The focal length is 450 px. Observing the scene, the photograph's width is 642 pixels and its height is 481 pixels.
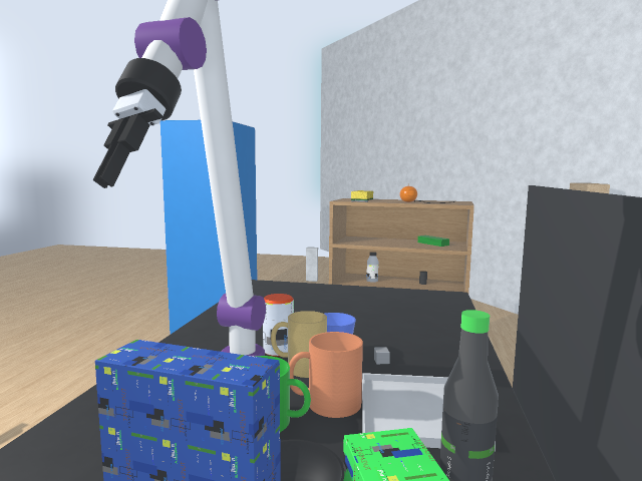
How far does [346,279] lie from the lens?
77.67 inches

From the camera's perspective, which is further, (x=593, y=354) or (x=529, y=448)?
(x=593, y=354)

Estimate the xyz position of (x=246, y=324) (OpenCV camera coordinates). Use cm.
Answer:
(-14.1, 15.8, 84.0)

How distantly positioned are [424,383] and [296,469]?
13.38 inches

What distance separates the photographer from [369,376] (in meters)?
0.831

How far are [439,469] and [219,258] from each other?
83.91 inches

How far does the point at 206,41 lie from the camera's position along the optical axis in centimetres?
68.4

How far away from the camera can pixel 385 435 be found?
552mm

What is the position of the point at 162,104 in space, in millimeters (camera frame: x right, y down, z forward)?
(-208, -177, 581)

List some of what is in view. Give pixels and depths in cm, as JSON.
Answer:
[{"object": "bottle", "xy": [469, 406], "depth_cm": 48.9}, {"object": "can", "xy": [275, 316], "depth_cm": 92.3}, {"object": "mug", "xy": [333, 374], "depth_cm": 69.9}]

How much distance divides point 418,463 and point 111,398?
333 mm

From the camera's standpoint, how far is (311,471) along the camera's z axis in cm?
56.2

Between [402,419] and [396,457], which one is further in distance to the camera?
[402,419]

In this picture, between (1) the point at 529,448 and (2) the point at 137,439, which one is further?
(1) the point at 529,448

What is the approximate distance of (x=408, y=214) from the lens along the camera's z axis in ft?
6.454

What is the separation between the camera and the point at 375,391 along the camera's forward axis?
2.595 ft

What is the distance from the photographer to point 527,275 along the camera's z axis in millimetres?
1362

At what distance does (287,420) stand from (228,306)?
25.7 cm
